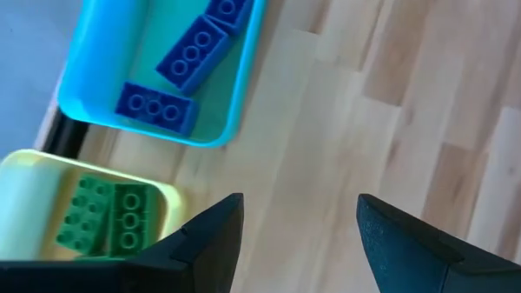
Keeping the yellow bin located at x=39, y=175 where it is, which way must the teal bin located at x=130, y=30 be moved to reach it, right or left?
left
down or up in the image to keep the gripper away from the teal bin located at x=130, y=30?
down
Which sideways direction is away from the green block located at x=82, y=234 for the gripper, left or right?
right
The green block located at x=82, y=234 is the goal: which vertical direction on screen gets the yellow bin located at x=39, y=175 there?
down
